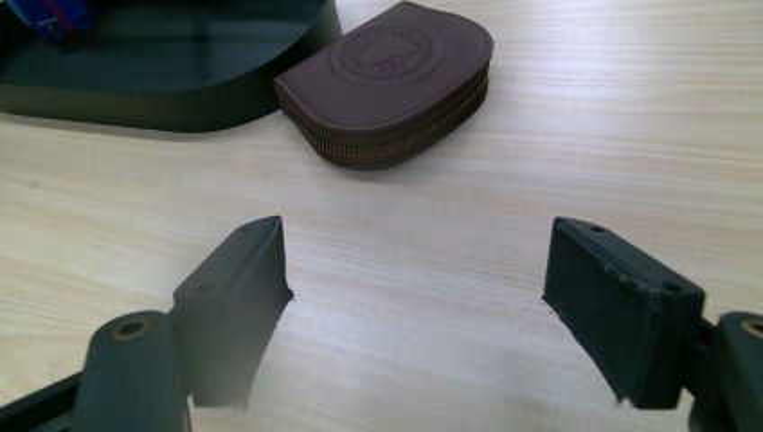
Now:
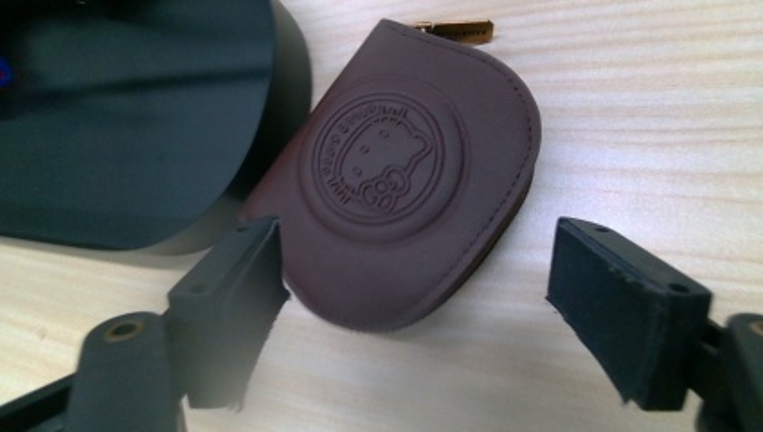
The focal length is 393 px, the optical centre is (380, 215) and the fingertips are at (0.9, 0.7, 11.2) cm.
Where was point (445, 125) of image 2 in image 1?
[434, 40]
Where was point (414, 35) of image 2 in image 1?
[421, 6]
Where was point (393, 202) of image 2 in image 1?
[393, 70]
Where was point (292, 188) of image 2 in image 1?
[322, 62]
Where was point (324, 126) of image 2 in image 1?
[353, 37]
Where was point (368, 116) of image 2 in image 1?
[384, 34]
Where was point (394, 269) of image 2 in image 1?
[388, 100]
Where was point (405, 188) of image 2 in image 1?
[402, 64]
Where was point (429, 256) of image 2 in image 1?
[413, 95]
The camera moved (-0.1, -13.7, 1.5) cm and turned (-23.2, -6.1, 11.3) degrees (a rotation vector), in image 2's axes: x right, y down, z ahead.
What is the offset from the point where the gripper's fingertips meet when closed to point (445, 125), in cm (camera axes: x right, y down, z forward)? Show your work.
Match in image 1: (434, 40)
Lens distortion: small
Corrected for the turn = (434, 40) rotated by (23.2, 6.1, -11.3) degrees = (436, -232)
Parallax in y = -232 - 125 = -357 px
Pixels from centre = -232 - 215 = -447 px
Depth = (focal length * move down - pixels from centre * move ahead) / parallax = (393 * (-13.7) - (-447) * 1.5) / (-357) = (-5384.1 - (-670.5)) / (-357) = -4713.6 / (-357) = 13.2 cm
Right of the camera = (x - centre x) * depth / focal length = (445 - 380) * 13.2 / 393 = 2.2 cm
Down from the camera = (y - centre y) * depth / focal length = (125 - 215) * 13.2 / 393 = -3.0 cm
Offset = (right, down, depth) - fingertips = (2.2, -3.0, 13.2) - (0.9, 0.7, 11.2) = (1.3, -3.7, 2.0) cm
Would the fingertips close on that exact spot? no
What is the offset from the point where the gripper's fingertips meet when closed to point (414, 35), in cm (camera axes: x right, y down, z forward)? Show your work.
Match in image 1: (421, 6)
Lens distortion: small
Corrected for the turn = (421, 6) rotated by (23.2, 6.1, -11.3) degrees = (410, -291)
Parallax in y = -291 - 35 = -326 px
Pixels from centre = -291 - 215 = -506 px
Depth = (focal length * move down - pixels from centre * move ahead) / parallax = (393 * (-13.7) - (-506) * 1.5) / (-326) = (-5384.1 - (-759)) / (-326) = -4625.1 / (-326) = 14.2 cm
Right of the camera = (x - centre x) * depth / focal length = (414 - 380) * 14.2 / 393 = 1.2 cm
Down from the camera = (y - centre y) * depth / focal length = (35 - 215) * 14.2 / 393 = -6.5 cm
Offset = (right, down, depth) - fingertips = (1.2, -6.5, 14.2) - (0.9, 0.7, 11.2) = (0.3, -7.2, 3.0) cm
Would the fingertips close on that exact spot? no
